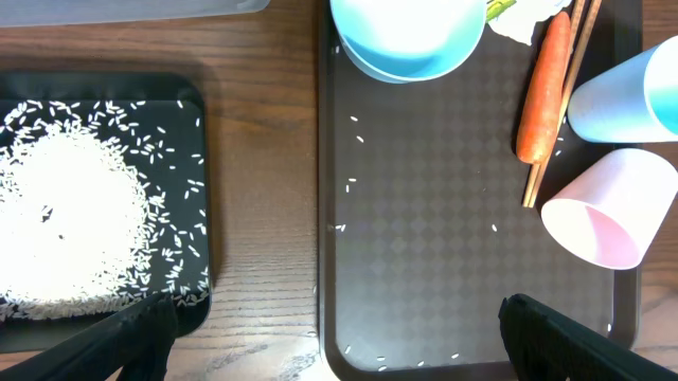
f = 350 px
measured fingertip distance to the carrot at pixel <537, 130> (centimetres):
27
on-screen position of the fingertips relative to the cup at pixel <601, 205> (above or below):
below
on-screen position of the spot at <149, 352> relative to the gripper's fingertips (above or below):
below
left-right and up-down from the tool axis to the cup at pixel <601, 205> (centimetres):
19 right, then 5 down
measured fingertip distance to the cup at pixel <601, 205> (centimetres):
25
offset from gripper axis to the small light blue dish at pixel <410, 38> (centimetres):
6 right, then 6 up
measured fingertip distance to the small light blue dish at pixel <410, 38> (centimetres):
26
